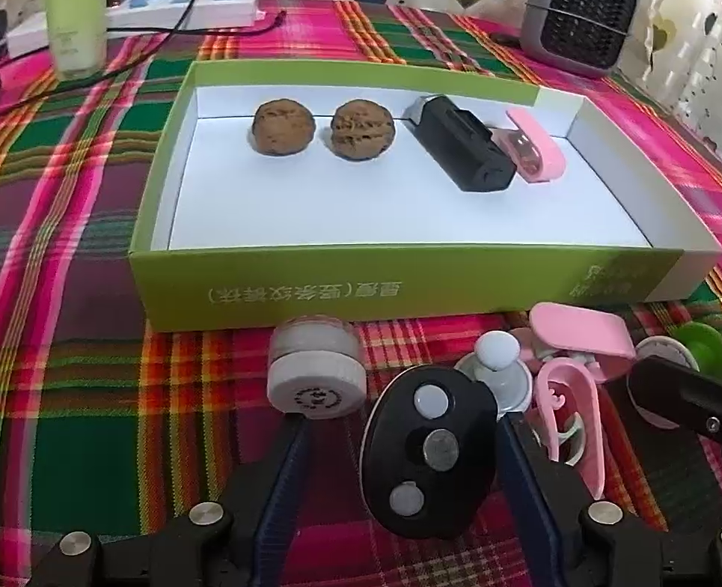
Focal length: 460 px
Check whether the round grey-white lidded pot @ (316, 368) lies at a greater depth than the surface at (187, 4).
No.

Guess how far the surface at (673, 433) is from the lens. Answer in a sentence.
Along the camera's viewing axis, the surface at (673, 433) is 5.5 inches out.

Can you see whether the surface at (702, 243) or the surface at (536, 375) is farther from the camera? Answer in a sentence.
Ranking the surface at (702, 243) and the surface at (536, 375) by depth, the farther comes out as the surface at (702, 243).

Work out how far the surface at (93, 352) is from the camera's viewpoint. Answer in a sentence.
The distance from the camera to the surface at (93, 352) is 5.3 inches.

how much farther is the surface at (405, 281) compared to the surface at (191, 522)
Answer in a sentence.
The range offset of the surface at (405, 281) beyond the surface at (191, 522) is 2.7 inches.

Distance of the surface at (673, 433) relative to the round grey-white lidded pot @ (316, 368)? Answer in a sentence.
The estimated distance from the surface at (673, 433) to the round grey-white lidded pot @ (316, 368) is 5.3 inches.

Checking: how far is the surface at (536, 375) from the surface at (191, 522)? Answer in a sentence.
From the surface at (536, 375) to the surface at (191, 522) it is 4.2 inches.

